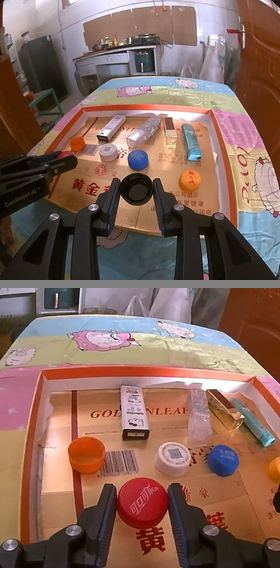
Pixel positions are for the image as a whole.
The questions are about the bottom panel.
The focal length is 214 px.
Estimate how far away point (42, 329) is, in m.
0.373
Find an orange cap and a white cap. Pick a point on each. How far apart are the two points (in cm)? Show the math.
Orange cap: at (86, 454), depth ≈ 16.3 cm
White cap: at (172, 459), depth ≈ 17.2 cm
Difference in the image plane ≈ 6.9 cm
Depth difference = 17.2 − 16.3 = 0.9 cm
Distance = √(difference in the image plane² + depth difference²) = √(6.9² + 0.9²) = 7.0 cm
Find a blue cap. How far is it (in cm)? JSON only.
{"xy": [223, 460], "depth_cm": 18.0}
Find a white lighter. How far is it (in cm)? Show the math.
Location: (134, 411)
Edge pixels: (121, 413), (145, 412)
Span in pixels = √((145 − 121)² + (413 − 412)²) = 24 px
Physical span ≈ 2.4 cm
Distance = focal length × physical span / span in pixels = 214 × 2.4 / 24 = 21.4 cm
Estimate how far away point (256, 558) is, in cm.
6.3
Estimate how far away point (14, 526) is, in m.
0.127
